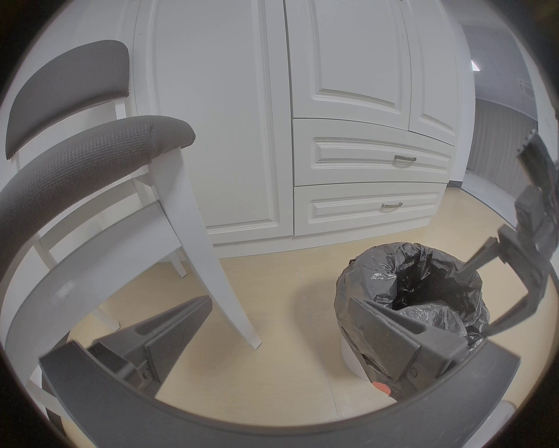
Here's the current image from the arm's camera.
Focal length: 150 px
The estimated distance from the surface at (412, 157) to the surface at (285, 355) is 71.1 centimeters.
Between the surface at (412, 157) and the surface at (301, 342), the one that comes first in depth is the surface at (301, 342).
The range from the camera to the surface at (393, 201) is 49.9 centimeters.
